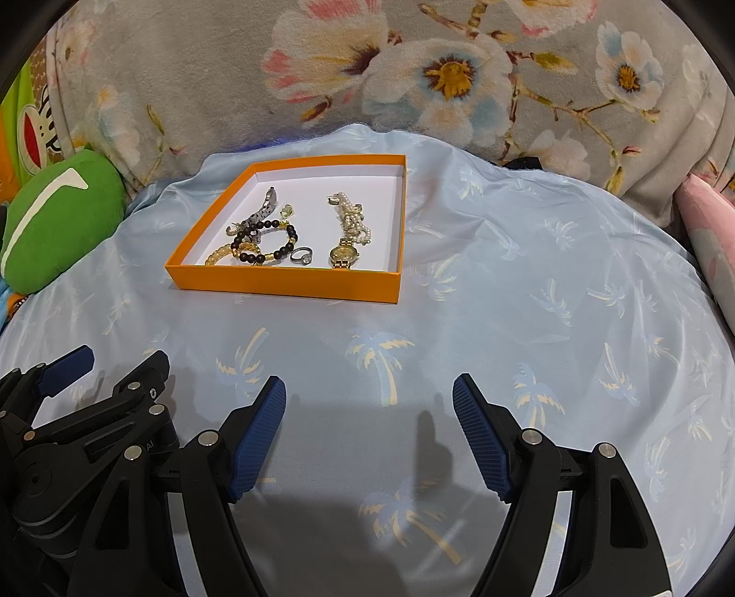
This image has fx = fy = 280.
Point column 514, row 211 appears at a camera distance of 28 cm.
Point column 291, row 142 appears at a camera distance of 33 cm.
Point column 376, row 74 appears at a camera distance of 29 cm.
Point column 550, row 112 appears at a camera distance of 29 cm.
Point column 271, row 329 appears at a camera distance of 19 cm.
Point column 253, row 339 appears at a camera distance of 18 cm.
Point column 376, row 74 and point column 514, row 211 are 26 cm apart.
